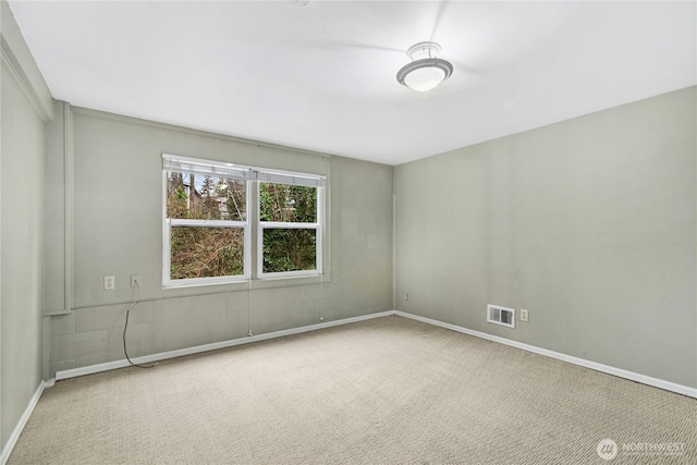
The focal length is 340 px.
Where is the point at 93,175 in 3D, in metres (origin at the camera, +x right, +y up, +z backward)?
(-2.25, 0.50, -2.95)

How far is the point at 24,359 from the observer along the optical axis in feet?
7.16

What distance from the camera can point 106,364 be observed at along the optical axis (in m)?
2.97

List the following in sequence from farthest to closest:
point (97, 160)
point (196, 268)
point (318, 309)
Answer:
point (318, 309), point (196, 268), point (97, 160)

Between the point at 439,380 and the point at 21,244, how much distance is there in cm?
310

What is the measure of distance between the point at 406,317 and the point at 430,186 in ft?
6.25

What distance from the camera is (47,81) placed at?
243 centimetres

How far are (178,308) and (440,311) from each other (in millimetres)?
3122

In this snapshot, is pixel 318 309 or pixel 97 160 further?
pixel 318 309

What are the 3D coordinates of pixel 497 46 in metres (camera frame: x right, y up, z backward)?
(0.88, 1.10, -1.98)

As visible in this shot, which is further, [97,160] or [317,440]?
[97,160]

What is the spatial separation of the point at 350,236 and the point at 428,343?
174 cm

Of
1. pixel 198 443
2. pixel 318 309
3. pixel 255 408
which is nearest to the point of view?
pixel 198 443

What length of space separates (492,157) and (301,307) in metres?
2.90

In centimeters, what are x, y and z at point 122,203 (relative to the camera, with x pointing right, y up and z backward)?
(-208, 27, -308)

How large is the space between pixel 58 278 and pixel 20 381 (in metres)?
0.91

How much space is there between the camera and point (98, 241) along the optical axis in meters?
2.96

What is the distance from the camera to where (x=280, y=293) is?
13.2 ft

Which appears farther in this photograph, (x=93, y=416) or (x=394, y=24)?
(x=93, y=416)

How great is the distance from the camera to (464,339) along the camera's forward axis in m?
3.86

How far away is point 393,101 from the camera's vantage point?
2.81 meters

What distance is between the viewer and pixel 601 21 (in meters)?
1.78

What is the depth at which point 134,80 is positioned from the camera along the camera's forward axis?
7.92 feet
